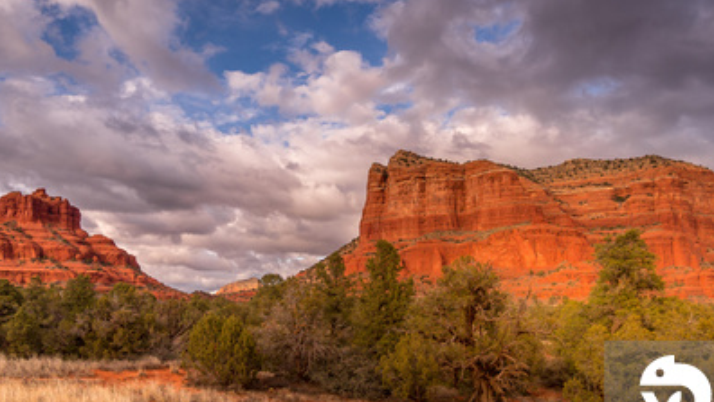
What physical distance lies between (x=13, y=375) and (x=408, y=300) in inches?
620

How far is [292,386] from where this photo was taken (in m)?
20.0

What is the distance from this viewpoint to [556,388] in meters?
25.3

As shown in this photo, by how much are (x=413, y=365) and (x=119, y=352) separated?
1627 cm

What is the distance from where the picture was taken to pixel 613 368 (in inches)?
579

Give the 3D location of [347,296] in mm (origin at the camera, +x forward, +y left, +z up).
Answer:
(24158, 660, -4886)

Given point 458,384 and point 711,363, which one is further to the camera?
point 458,384

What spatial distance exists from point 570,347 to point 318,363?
10210 mm

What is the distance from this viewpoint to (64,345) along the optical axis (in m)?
24.1

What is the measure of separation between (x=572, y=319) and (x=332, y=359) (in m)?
11.4

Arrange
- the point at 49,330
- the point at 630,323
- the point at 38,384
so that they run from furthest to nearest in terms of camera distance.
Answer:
1. the point at 49,330
2. the point at 630,323
3. the point at 38,384

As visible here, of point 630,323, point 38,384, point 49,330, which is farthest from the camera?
point 49,330

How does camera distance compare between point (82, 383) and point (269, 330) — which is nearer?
point (82, 383)

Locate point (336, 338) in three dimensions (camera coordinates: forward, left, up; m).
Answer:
(22.63, 1.13, -6.53)

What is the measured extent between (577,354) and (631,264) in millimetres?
9611

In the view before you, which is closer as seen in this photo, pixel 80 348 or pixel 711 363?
pixel 711 363

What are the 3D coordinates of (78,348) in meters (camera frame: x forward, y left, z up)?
(24.39, 14.89, -7.95)

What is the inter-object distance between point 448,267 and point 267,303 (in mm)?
11313

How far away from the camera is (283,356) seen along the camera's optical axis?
21.5m

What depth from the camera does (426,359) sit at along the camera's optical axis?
17654 mm

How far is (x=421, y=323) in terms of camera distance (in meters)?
19.0

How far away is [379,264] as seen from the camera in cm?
2231

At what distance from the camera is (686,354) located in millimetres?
15120
